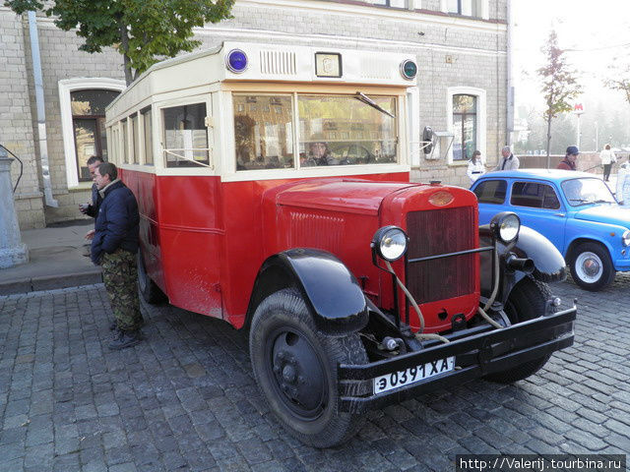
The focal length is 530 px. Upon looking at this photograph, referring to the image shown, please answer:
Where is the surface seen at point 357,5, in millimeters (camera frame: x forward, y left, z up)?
(14820, -1192, 6425)

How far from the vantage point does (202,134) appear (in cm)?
417

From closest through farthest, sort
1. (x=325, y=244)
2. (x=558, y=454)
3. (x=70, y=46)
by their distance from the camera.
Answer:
(x=558, y=454) < (x=325, y=244) < (x=70, y=46)

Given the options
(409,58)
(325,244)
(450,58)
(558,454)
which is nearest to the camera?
(558,454)

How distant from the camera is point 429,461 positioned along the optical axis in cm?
292

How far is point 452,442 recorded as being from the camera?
10.1 feet

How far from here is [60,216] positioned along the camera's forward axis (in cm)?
1188

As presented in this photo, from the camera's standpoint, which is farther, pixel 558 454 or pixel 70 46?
pixel 70 46

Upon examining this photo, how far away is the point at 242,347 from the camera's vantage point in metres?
4.67

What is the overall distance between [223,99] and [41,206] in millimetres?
8972

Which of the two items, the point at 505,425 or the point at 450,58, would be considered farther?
the point at 450,58

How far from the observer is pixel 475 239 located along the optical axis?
345cm

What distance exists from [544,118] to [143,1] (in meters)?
14.6

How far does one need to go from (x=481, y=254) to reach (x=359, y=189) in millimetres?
1049

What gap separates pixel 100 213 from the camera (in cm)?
473

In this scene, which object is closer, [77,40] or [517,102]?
[77,40]

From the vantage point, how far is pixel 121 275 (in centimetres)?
478

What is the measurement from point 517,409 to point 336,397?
1421mm

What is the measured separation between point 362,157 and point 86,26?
5.82 m

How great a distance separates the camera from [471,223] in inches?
134

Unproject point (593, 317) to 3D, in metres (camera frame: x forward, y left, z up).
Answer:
(5.34, -2.79, -0.82)

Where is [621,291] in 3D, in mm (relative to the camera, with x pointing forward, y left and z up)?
(6305, -3631, -659)

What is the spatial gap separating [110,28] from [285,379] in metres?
6.90
